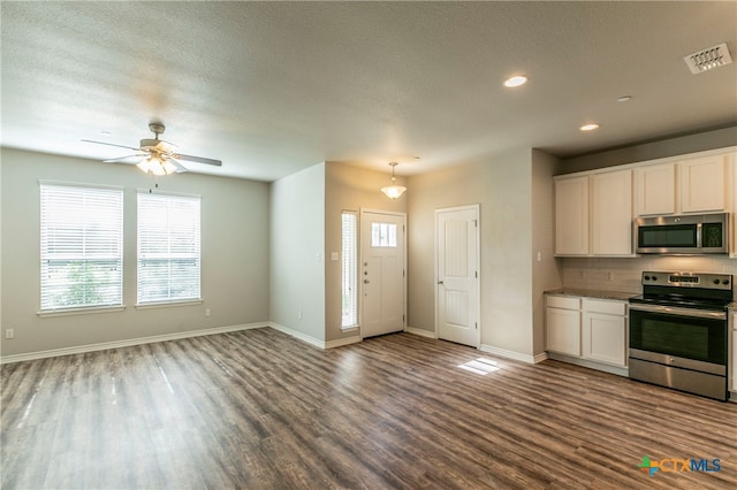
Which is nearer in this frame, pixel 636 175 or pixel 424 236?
pixel 636 175

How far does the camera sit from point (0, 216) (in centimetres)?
469

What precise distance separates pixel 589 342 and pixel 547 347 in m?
0.55

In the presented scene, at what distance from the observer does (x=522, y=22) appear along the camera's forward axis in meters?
2.07

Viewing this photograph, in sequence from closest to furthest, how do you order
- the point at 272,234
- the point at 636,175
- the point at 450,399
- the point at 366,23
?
the point at 366,23 < the point at 450,399 < the point at 636,175 < the point at 272,234

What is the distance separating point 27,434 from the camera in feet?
9.39

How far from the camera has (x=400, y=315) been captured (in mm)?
6340

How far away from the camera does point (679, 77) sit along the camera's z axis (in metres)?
2.74

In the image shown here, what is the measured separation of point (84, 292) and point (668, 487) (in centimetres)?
680

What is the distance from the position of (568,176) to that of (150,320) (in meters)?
6.67

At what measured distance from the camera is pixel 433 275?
235 inches

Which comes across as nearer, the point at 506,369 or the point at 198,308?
the point at 506,369

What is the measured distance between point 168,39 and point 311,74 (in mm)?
938

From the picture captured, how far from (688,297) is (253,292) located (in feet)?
21.1

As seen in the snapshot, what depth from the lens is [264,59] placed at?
8.05 feet

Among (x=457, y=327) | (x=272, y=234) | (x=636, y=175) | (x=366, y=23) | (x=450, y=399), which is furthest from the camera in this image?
(x=272, y=234)

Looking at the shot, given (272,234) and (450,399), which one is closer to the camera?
(450,399)

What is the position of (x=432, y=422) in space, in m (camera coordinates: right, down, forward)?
(0.55, 1.53, 3.05)

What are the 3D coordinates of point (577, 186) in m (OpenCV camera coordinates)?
(2.80, -0.78, 4.75)

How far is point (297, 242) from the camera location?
6086 millimetres

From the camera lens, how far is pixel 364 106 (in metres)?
3.30

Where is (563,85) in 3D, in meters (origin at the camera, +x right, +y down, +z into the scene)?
(1.57, -1.28, 2.86)

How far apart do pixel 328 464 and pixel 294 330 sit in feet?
12.6
